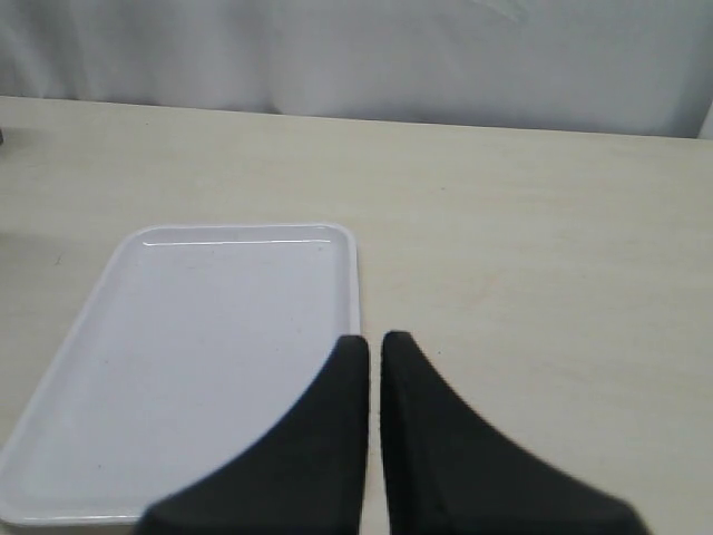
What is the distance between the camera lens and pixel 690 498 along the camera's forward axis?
11.56 inches

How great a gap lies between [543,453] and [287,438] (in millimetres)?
282

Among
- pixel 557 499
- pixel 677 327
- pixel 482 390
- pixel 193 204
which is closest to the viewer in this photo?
pixel 557 499

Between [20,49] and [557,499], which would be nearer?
[557,499]

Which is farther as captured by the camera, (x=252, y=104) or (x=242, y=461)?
(x=252, y=104)

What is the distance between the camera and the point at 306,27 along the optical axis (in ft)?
2.158

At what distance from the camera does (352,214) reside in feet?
1.692

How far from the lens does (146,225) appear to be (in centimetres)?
49.8

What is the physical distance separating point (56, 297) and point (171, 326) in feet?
0.330

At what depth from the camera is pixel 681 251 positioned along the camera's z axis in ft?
1.554

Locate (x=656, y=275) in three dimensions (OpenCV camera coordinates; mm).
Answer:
(242, 24, 445)

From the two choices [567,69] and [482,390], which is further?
[567,69]

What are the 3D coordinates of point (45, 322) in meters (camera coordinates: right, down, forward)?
(-0.222, 0.055, 0.397)

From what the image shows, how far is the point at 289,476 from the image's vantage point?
0.063 meters

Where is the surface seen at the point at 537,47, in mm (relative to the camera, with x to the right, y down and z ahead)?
(209, -229, 636)

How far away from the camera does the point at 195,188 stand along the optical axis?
21.75 inches

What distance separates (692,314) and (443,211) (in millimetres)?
216

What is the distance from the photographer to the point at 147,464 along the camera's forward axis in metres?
0.306

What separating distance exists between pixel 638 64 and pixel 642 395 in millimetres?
432

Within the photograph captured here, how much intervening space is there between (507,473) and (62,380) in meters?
0.352

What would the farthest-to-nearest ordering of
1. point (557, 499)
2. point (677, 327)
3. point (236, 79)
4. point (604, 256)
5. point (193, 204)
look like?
point (236, 79)
point (193, 204)
point (604, 256)
point (677, 327)
point (557, 499)

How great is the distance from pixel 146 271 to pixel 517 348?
0.290m

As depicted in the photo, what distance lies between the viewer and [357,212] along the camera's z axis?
0.519 metres
